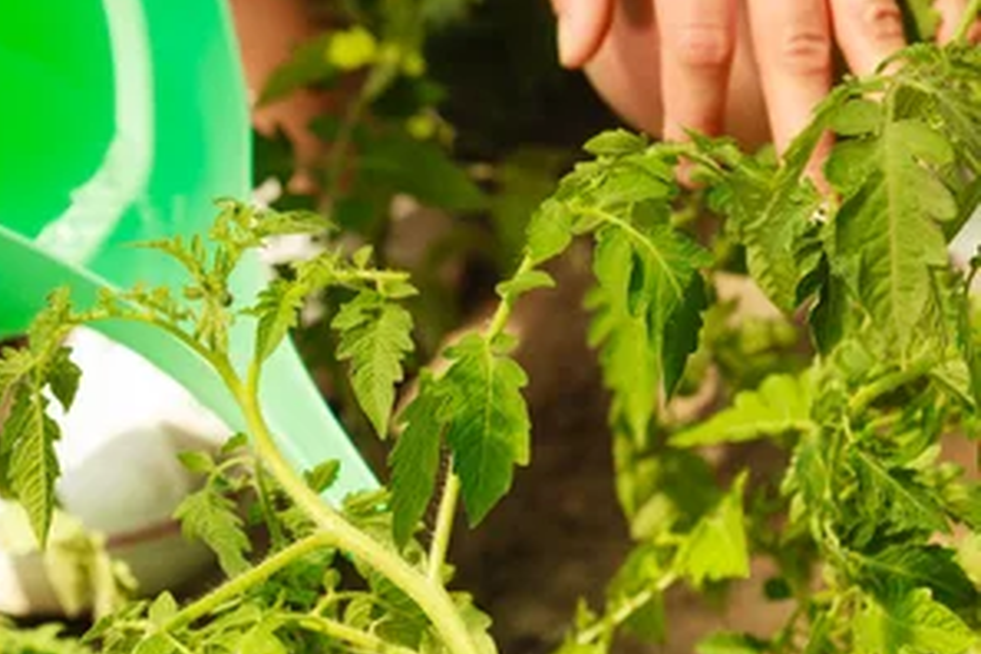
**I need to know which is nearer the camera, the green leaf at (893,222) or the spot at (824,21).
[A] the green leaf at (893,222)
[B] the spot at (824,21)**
A

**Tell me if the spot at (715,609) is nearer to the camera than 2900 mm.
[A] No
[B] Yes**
B

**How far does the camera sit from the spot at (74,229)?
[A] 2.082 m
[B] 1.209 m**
B

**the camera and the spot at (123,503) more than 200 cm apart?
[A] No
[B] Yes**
A

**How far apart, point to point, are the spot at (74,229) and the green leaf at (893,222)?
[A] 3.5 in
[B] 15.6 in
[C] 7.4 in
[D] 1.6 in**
B

